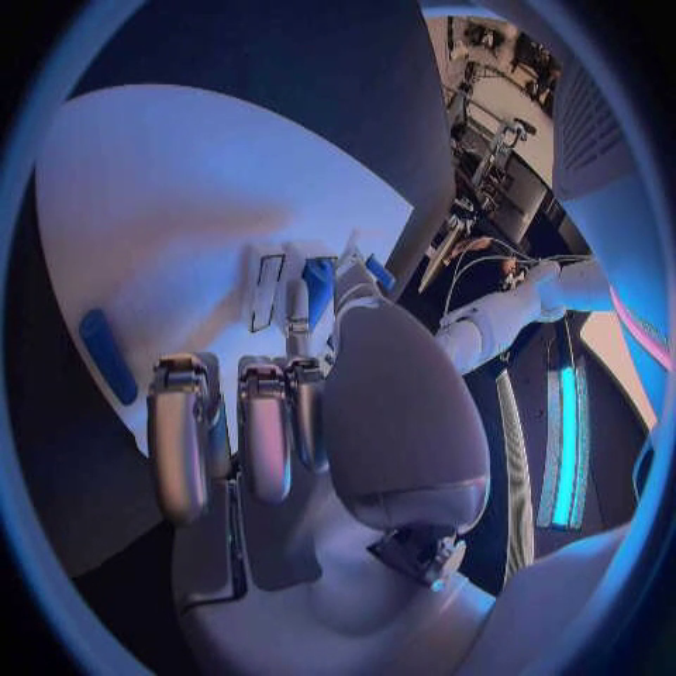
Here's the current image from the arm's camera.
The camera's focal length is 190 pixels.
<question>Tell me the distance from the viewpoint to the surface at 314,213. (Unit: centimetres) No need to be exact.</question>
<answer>approximately 13 cm</answer>
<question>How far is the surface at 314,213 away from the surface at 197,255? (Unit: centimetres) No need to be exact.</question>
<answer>approximately 9 cm</answer>
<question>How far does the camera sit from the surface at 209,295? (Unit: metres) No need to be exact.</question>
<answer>approximately 0.10 m</answer>
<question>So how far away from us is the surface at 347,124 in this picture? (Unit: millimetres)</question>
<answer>approximately 99 mm</answer>
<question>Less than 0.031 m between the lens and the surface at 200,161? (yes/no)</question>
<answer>no</answer>
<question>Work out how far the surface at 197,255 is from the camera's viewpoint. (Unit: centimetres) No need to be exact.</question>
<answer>approximately 8 cm</answer>
